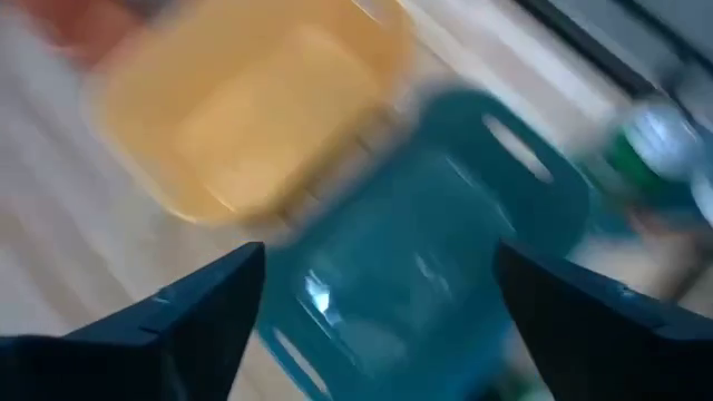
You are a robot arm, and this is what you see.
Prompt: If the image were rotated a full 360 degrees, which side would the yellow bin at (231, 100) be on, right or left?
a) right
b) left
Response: b

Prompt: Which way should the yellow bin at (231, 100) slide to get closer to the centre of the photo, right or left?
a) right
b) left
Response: a

